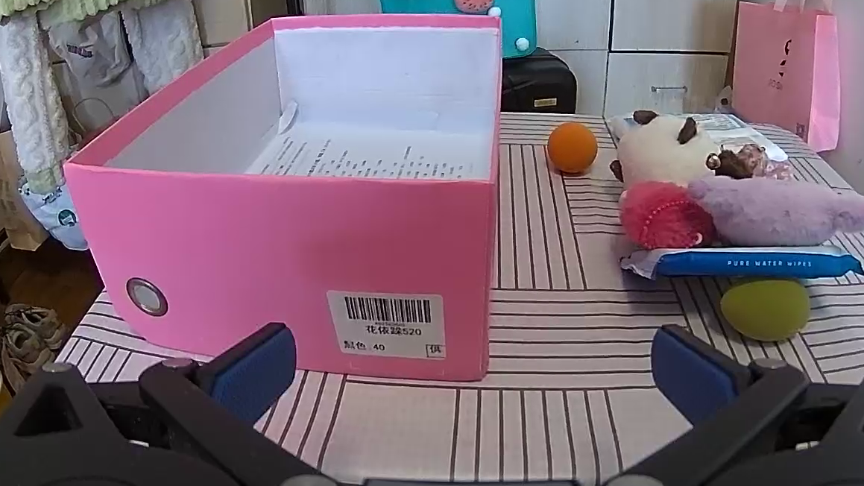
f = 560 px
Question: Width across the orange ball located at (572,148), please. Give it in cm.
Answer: 4.1 cm.

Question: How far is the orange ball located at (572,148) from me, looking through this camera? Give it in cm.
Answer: 42.8 cm.

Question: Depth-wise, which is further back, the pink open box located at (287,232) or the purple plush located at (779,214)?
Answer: The purple plush.

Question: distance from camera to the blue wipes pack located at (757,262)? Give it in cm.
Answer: 25.7 cm.

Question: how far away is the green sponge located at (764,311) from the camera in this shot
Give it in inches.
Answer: 10.3 in.

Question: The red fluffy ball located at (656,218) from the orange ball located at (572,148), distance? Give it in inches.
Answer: 5.9 in.

